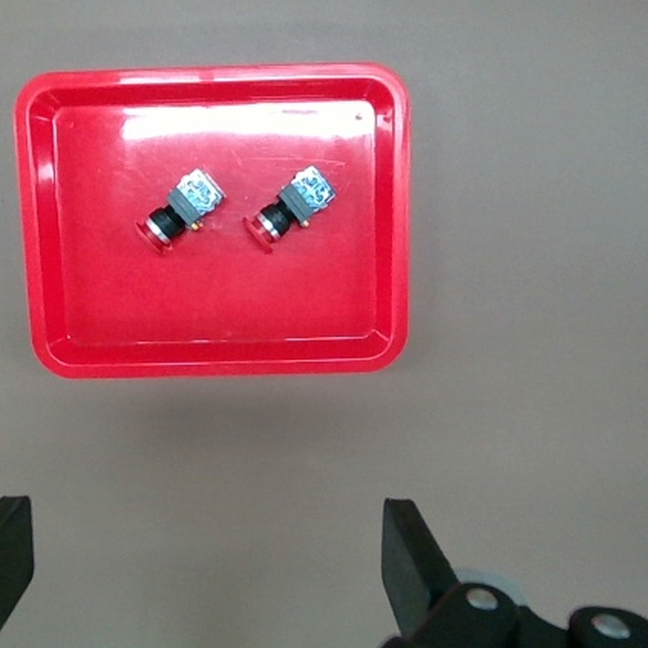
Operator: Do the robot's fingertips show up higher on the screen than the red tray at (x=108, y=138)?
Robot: no
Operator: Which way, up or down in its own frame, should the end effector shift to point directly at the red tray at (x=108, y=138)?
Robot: up
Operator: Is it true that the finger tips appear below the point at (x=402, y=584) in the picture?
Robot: no
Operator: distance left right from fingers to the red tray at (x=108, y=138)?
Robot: left: 11.3 centimeters
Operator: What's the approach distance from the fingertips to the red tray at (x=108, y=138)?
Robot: around 37.6 centimeters
